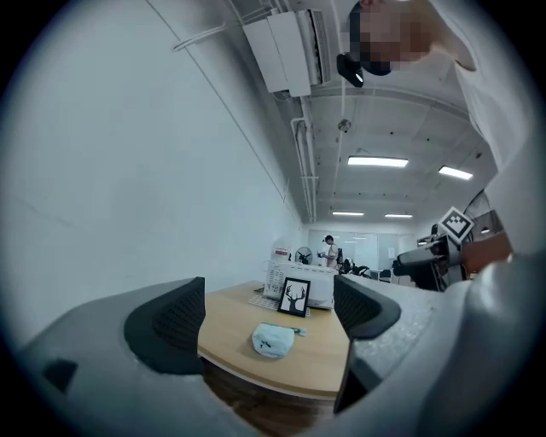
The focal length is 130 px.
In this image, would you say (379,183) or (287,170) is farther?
(379,183)

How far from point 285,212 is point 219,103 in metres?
2.286

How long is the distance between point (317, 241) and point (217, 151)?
5.030 m

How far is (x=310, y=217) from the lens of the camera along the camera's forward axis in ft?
16.538

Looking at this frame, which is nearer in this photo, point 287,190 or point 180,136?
point 180,136

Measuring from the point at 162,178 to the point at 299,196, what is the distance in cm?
412.3

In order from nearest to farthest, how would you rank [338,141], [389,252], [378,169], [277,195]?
[277,195] < [338,141] < [378,169] < [389,252]

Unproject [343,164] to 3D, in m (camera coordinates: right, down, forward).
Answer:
(2.037, -1.482, 3.298)

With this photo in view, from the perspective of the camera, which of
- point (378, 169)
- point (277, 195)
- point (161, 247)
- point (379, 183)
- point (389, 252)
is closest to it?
point (161, 247)

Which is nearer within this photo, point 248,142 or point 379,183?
point 248,142

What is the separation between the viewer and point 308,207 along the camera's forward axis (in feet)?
14.038

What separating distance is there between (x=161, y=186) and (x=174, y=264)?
0.434m

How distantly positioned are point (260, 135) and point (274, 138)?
1.875 feet

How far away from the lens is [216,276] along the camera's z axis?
3.071 feet

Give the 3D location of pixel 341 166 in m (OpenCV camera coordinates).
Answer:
(2.042, -1.447, 3.417)

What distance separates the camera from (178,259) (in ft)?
2.089

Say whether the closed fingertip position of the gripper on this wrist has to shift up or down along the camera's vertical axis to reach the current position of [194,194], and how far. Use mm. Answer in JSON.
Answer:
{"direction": "up", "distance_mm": 190}

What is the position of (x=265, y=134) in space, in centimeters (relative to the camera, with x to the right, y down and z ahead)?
(-9.9, -118.5, 169.5)

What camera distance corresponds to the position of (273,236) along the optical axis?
7.142ft

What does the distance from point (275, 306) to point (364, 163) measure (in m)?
2.712

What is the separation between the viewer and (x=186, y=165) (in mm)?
657

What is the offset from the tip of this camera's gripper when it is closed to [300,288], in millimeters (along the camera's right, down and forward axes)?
(156, 369, 575)

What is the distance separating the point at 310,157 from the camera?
216.2cm

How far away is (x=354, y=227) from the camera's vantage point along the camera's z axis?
15.706ft

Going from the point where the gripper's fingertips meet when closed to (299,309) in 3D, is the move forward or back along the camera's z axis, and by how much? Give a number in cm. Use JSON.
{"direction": "forward", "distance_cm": 49.0}

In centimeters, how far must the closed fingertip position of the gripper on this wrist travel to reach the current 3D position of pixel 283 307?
68.7

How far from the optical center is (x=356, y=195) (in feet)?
15.477
